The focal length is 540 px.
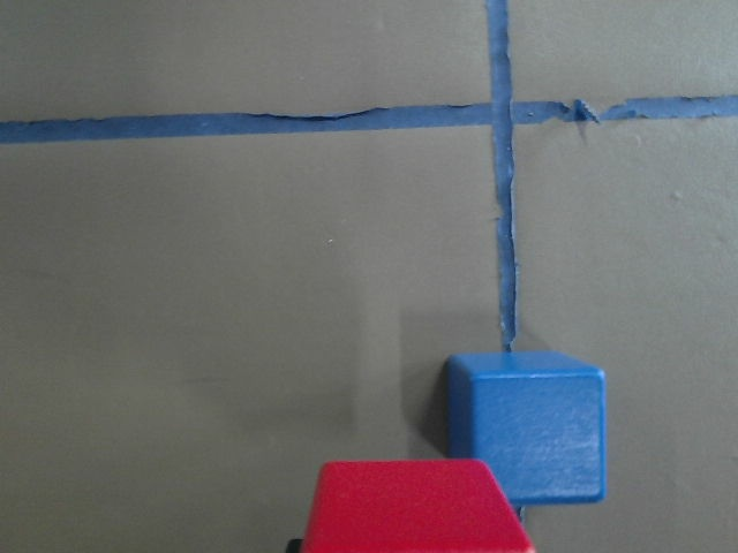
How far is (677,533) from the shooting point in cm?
25.0

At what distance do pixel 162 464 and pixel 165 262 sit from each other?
0.091 m

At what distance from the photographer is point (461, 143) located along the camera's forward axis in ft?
0.802

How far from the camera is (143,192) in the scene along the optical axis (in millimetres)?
239

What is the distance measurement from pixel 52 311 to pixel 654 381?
27.6 cm

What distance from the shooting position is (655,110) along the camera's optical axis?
248mm

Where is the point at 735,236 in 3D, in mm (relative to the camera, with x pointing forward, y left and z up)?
(250, -172, 20)

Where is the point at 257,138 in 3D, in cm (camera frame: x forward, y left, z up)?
(24.1, 5.0, 6.3)

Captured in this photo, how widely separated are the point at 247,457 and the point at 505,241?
0.153 metres

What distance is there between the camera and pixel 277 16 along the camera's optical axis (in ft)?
0.790

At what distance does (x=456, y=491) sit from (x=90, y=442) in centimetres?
17.6

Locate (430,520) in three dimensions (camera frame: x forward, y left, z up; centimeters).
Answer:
(13.3, -1.5, -6.0)

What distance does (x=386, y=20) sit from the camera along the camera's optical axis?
0.796 ft

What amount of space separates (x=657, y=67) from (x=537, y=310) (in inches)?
4.97

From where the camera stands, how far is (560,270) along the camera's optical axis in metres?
0.247

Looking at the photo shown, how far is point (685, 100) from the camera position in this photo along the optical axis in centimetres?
24.8

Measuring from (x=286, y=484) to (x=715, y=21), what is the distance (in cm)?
29.3

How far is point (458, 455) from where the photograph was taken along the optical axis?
220 millimetres
